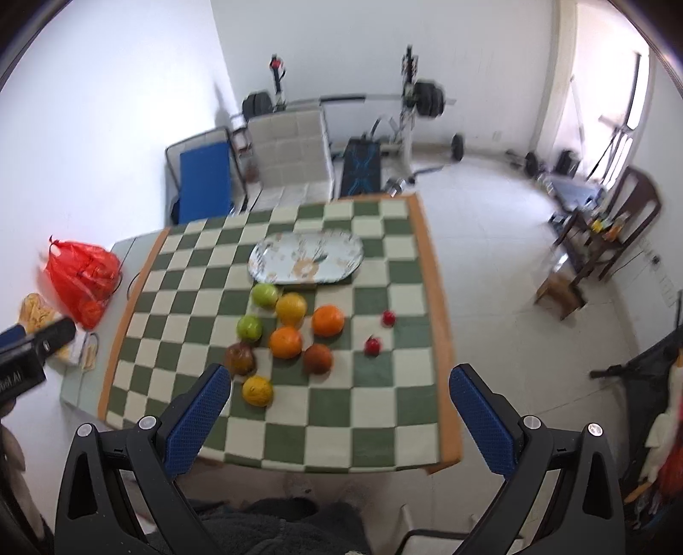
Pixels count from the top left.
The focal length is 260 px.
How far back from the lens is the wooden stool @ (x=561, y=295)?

1094 millimeters.

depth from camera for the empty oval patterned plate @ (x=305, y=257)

632 millimeters.

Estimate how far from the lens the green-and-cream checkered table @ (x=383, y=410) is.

437 millimeters.

